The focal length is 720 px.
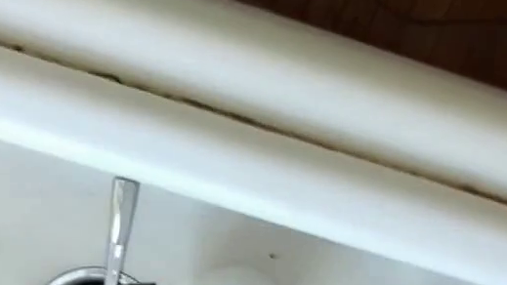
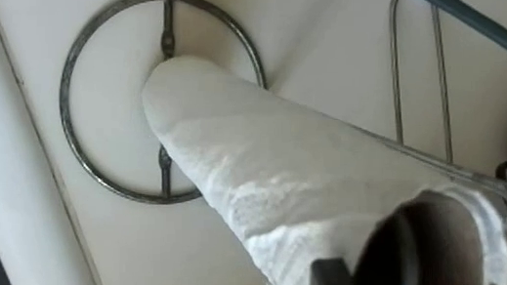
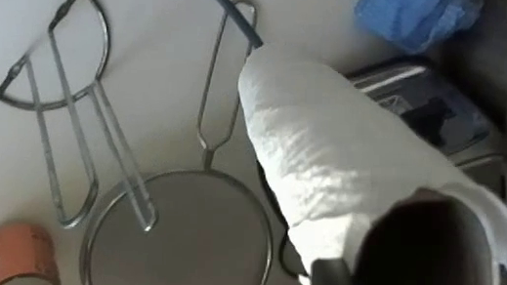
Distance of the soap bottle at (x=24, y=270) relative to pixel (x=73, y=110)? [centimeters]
15.3 cm.
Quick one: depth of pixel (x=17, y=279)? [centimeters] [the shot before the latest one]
41.0 cm.
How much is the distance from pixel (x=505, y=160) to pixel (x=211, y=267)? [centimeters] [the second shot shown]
22.3 cm.
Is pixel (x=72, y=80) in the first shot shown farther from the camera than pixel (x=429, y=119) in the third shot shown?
Nope.
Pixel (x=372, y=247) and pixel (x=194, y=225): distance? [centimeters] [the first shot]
22.3 cm.
